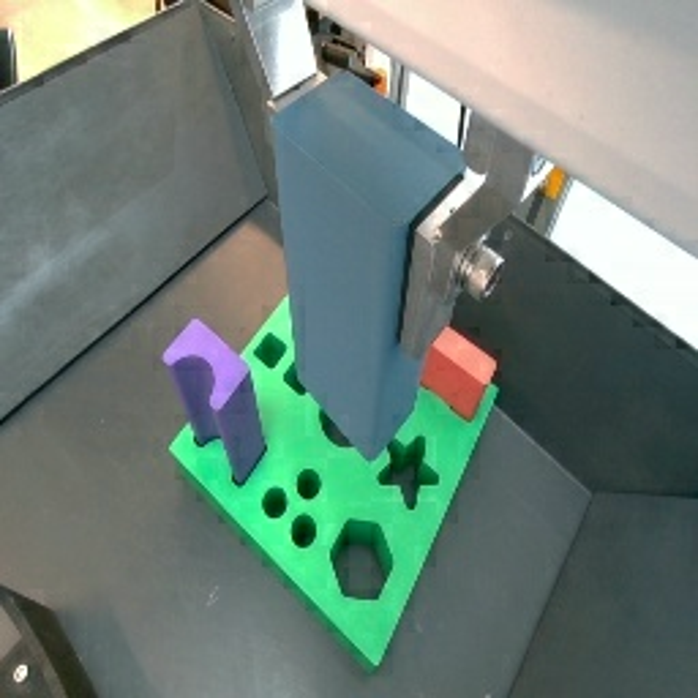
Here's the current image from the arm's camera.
What is the distance between the camera and the spot at x=211, y=459?
Answer:
387 mm
How far from the spot at x=497, y=603 is the spot at x=211, y=459?
Answer:
281 mm
How far away from the viewer does the spot at x=459, y=500 sit?
Answer:
431 mm
Estimate the distance between the camera and the spot at x=260, y=459.
Answer:
389 mm
depth of the spot at x=614, y=320
Answer:
374 mm
Quick one: the spot at x=391, y=238 or the spot at x=497, y=603, which is farther out from the camera?
Answer:
The spot at x=497, y=603
Could you work out the distance between the spot at x=244, y=582 and the spot at x=614, y=320?
Answer:
378 mm
depth of the spot at x=244, y=582
Answer:
390 mm
